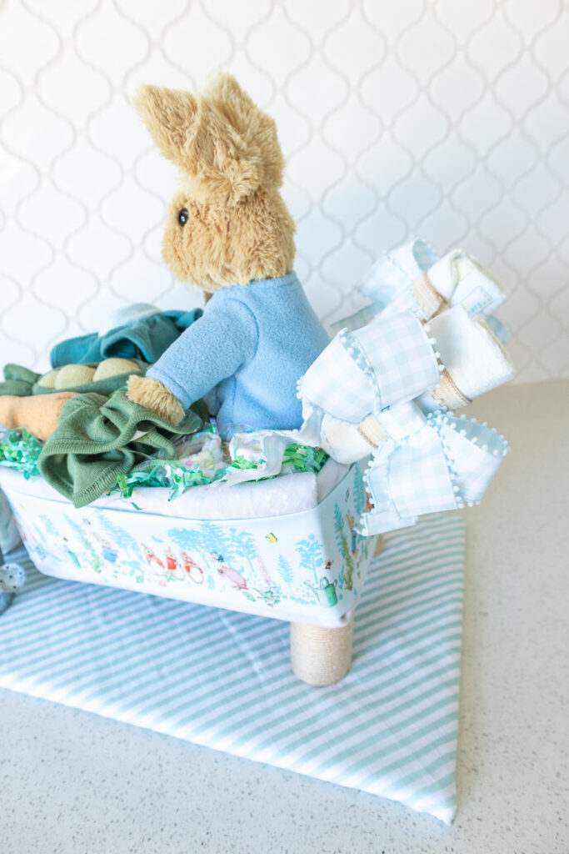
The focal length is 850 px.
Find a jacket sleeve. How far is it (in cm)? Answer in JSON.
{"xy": [208, 351], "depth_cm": 60.8}
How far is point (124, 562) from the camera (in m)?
0.672
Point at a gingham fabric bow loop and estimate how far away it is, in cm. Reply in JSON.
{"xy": [428, 467], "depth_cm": 55.5}
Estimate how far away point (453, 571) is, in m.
0.762
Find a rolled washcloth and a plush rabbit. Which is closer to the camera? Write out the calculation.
Rolled washcloth: at (470, 352), depth ≈ 52.8 cm
Plush rabbit: at (230, 263), depth ≈ 61.2 cm
Comparison: 52.8 < 61.2
Closer to the camera: rolled washcloth
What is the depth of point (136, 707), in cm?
64.4
